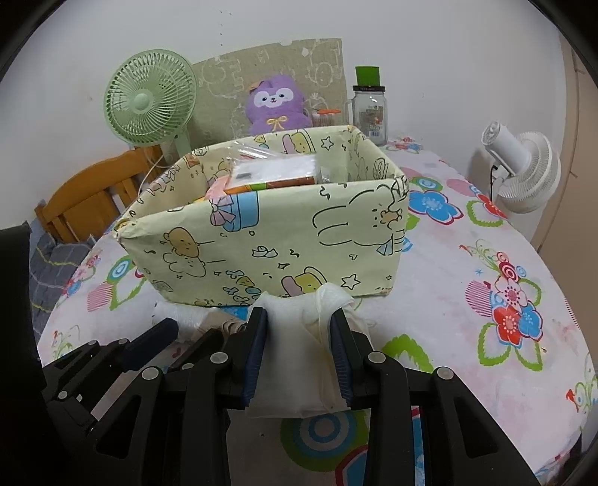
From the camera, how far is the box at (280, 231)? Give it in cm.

12.5 centimetres

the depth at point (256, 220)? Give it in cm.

12.0 centimetres

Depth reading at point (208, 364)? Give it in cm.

7.3 centimetres

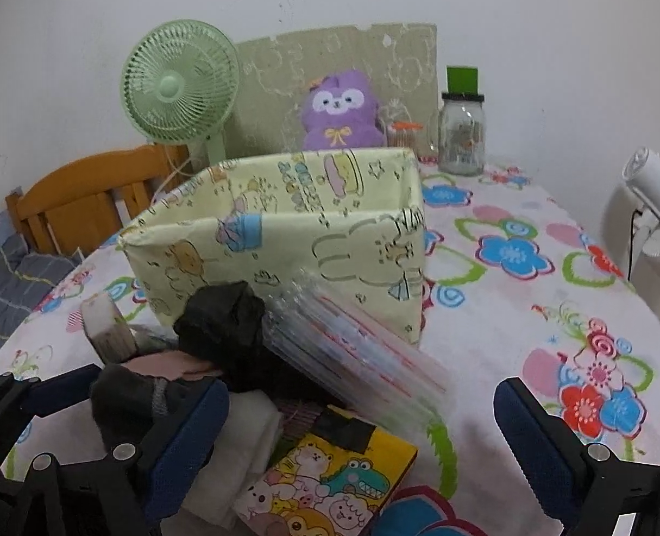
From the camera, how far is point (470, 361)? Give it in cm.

19.4 centimetres

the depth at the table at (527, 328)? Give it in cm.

20.9 centimetres

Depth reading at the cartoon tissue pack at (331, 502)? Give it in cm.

11.2 centimetres

